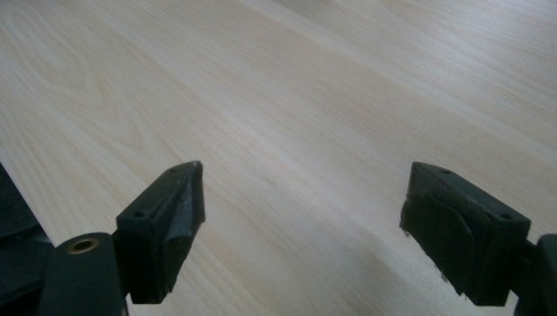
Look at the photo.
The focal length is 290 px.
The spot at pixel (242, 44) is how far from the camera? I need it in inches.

7.8 inches, roughly.

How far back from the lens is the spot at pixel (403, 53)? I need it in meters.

0.182 meters.

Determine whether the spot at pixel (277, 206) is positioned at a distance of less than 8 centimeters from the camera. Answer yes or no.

No

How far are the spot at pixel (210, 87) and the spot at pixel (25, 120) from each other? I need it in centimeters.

The distance is about 12.1 centimeters.

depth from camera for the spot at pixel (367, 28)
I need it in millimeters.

Roughly 196 millimeters.

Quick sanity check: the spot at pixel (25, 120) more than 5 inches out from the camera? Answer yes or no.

Yes

